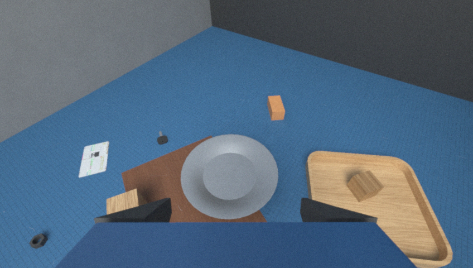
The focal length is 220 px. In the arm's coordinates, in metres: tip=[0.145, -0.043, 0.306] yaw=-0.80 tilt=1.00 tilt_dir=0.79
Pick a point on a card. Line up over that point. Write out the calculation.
Card: at (94, 159)
Where the gripper would land, going straight down: (239, 264)
Gap right in the image ≈ -0.320 m
Gap up in the image ≈ 0.206 m
Image right, in the arm's axes = (cos(yaw), sin(yaw)) = (cos(-0.80), sin(-0.80)) = (0.697, -0.717)
Image up, in the arm's axes = (-sin(yaw), cos(yaw)) = (0.717, 0.697)
Move = gap right * image right + gap up * image up = -0.320 * (0.697, -0.717) + 0.206 * (0.717, 0.697) = (-0.075, 0.373) m
Target = tip + move = (0.145, -0.043) + (-0.075, 0.373) = (0.070, 0.330) m
Length of the move = sqrt((-0.075)^2 + 0.373^2) = 0.380 m
Already lined up (within 0.02 m)? 0.380 >= 0.02, so no
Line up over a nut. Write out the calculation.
Nut: at (36, 239)
Where the gripper would land, going straight down: (239, 264)
Gap right in the image ≈ -0.344 m
Gap up in the image ≈ 0.040 m
Image right, in the arm's axes = (cos(yaw), sin(yaw)) = (cos(-0.80), sin(-0.80)) = (0.697, -0.717)
Image up, in the arm's axes = (-sin(yaw), cos(yaw)) = (0.717, 0.697)
Move = gap right * image right + gap up * image up = -0.344 * (0.697, -0.717) + 0.040 * (0.717, 0.697) = (-0.211, 0.275) m
Target = tip + move = (0.145, -0.043) + (-0.211, 0.275) = (-0.066, 0.232) m
Length of the move = sqrt((-0.211)^2 + 0.275^2) = 0.347 m
Already lined up (within 0.02 m)? 0.347 >= 0.02, so no
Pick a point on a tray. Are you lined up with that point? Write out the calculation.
Tray: at (389, 205)
Where the gripper would land, going straight down: (239, 264)
Gap right in the image ≈ 0.277 m
Gap up in the image ≈ 0.095 m
Image right, in the arm's axes = (cos(yaw), sin(yaw)) = (cos(-0.80), sin(-0.80)) = (0.697, -0.717)
Image up, in the arm's axes = (-sin(yaw), cos(yaw)) = (0.717, 0.697)
Move = gap right * image right + gap up * image up = 0.277 * (0.697, -0.717) + 0.095 * (0.717, 0.697) = (0.261, -0.132) m
Target = tip + move = (0.145, -0.043) + (0.261, -0.132) = (0.406, -0.175) m
Length of the move = sqrt(0.261^2 + (-0.132)^2) = 0.292 m
Lined up (within 0.02 m)? 0.292 >= 0.02, so no
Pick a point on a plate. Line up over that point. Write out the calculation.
Plate: at (229, 176)
Where the gripper would land, going straight down: (239, 264)
Gap right in the image ≈ -0.018 m
Gap up in the image ≈ 0.155 m
Image right, in the arm's axes = (cos(yaw), sin(yaw)) = (cos(-0.80), sin(-0.80)) = (0.697, -0.717)
Image up, in the arm's axes = (-sin(yaw), cos(yaw)) = (0.717, 0.697)
Move = gap right * image right + gap up * image up = -0.018 * (0.697, -0.717) + 0.155 * (0.717, 0.697) = (0.099, 0.121) m
Target = tip + move = (0.145, -0.043) + (0.099, 0.121) = (0.244, 0.078) m
Length of the move = sqrt(0.099^2 + 0.121^2) = 0.156 m
Already lined up (within 0.02 m)? 0.156 >= 0.02, so no
